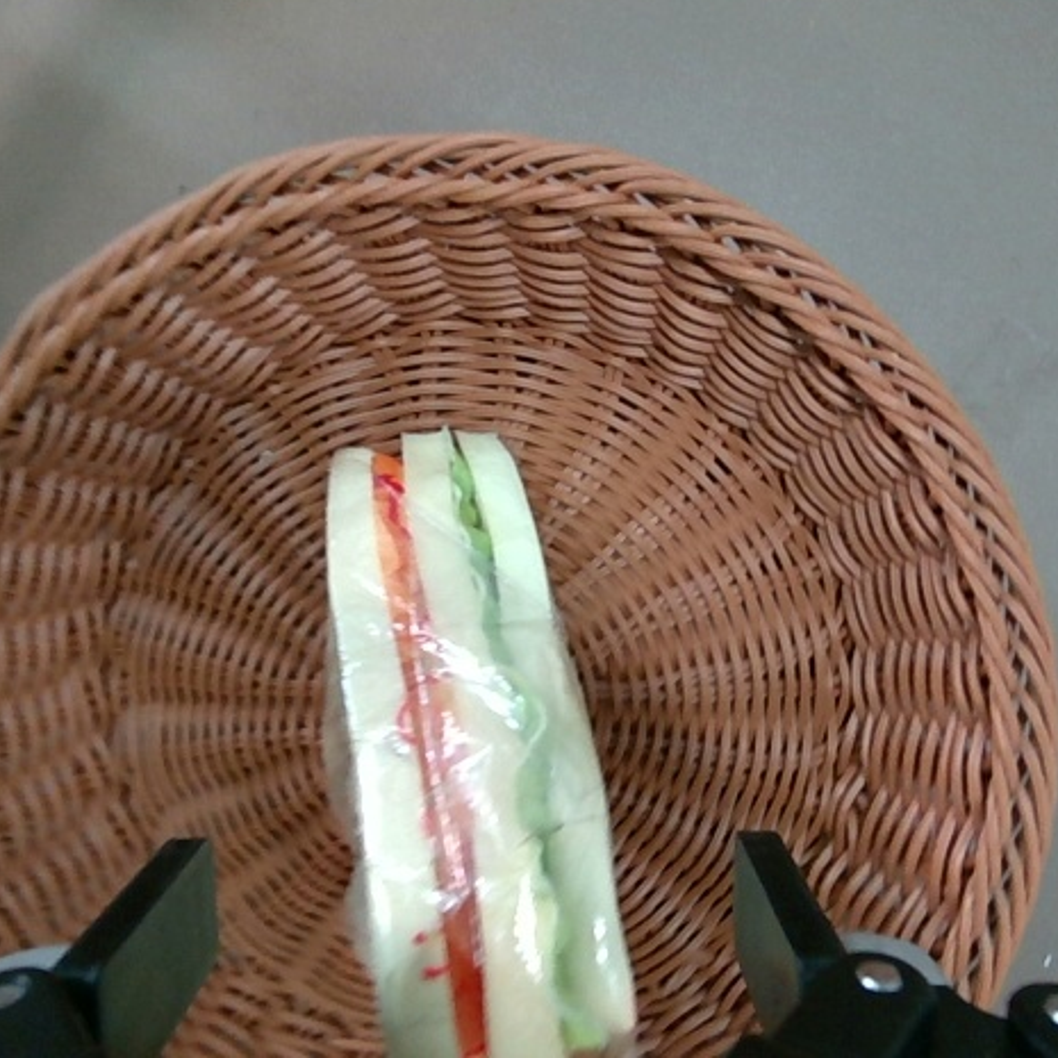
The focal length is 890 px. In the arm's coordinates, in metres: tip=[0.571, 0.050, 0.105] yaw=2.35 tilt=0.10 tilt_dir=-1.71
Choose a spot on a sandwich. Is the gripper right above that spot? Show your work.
Sandwich: at (458, 761)
Going straight down, the gripper lands at: (472, 799)
Error right in the picture ≈ -0.003 m
Error up in the picture ≈ 0.006 m
Picture right, in the arm's axes = (cos(yaw), sin(yaw)) = (cos(2.35), sin(2.35)) = (-0.703, 0.711)
Picture up, in the arm's axes = (-sin(yaw), cos(yaw)) = (-0.711, -0.703)
Move = error right * picture right + error up * picture up = -0.003 * (-0.703, 0.711) + 0.006 * (-0.711, -0.703) = (-0.002, -0.006) m
Goal = tip + move = (0.571, 0.050) + (-0.002, -0.006) = (0.569, 0.044) m
Length of the move = sqrt((-0.002)^2 + (-0.006)^2) = 0.006 m
Lined up (within 0.02 m)? 0.006 < 0.02, so yes
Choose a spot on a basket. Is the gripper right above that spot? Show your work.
Basket: at (827, 560)
Going straight down, the gripper lands at: (472, 799)
Error right in the picture ≈ 0.091 m
Error up in the picture ≈ 0.034 m
Picture right, in the arm's axes = (cos(yaw), sin(yaw)) = (cos(2.35), sin(2.35)) = (-0.703, 0.711)
Picture up, in the arm's axes = (-sin(yaw), cos(yaw)) = (-0.711, -0.703)
Move = error right * picture right + error up * picture up = 0.091 * (-0.703, 0.711) + 0.034 * (-0.711, -0.703) = (-0.088, 0.041) m
Goal = tip + move = (0.571, 0.050) + (-0.088, 0.041) = (0.483, 0.091) m
Length of the move = sqrt((-0.088)^2 + 0.041^2) = 0.097 m
Lined up (within 0.02 m)? 0.097 >= 0.02, so no
